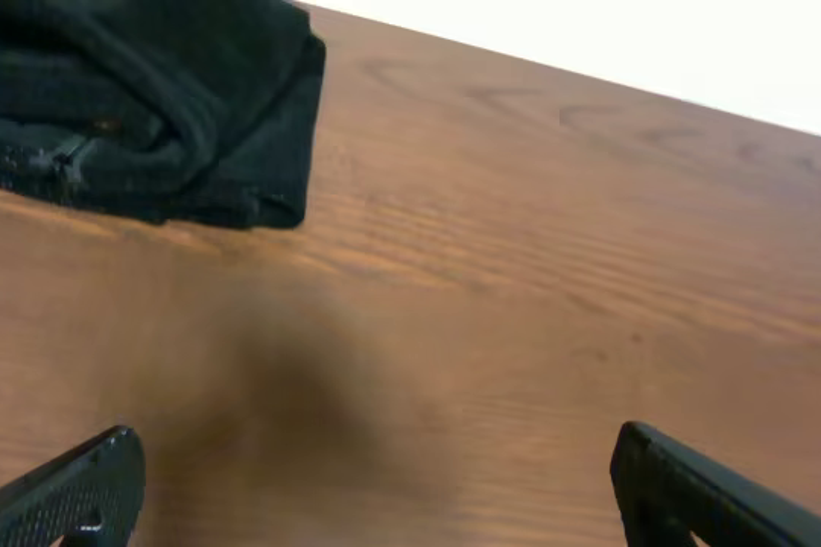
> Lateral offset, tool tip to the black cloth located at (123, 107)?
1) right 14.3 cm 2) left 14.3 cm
2
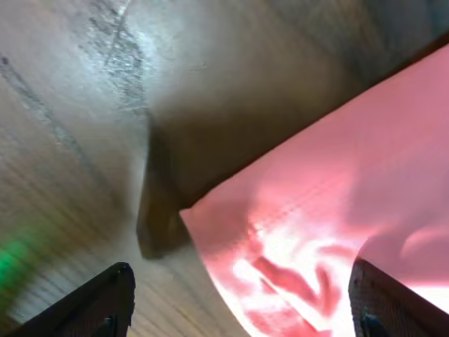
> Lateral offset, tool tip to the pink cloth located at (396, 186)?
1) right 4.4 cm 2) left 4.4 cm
1
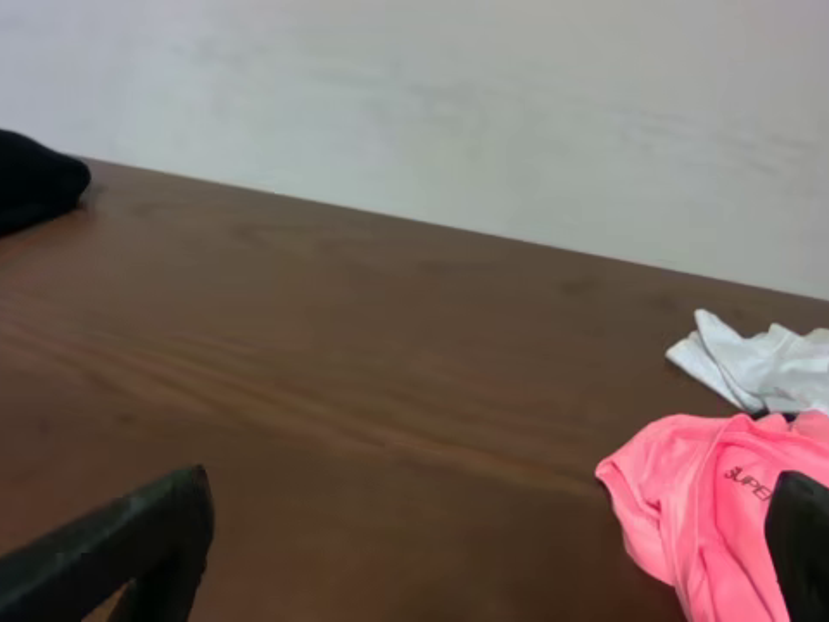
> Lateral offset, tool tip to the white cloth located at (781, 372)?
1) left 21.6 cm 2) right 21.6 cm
2
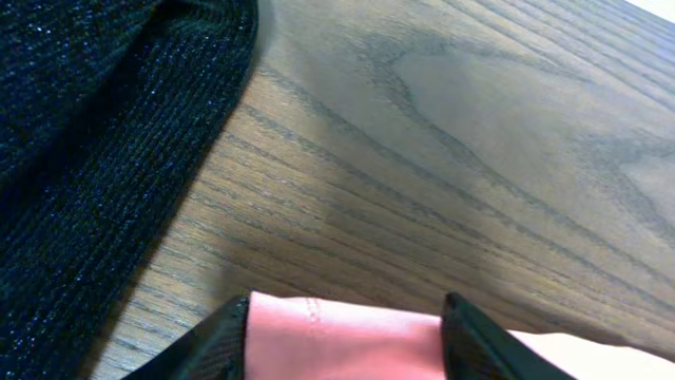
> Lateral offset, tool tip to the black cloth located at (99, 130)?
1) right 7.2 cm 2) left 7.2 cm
2
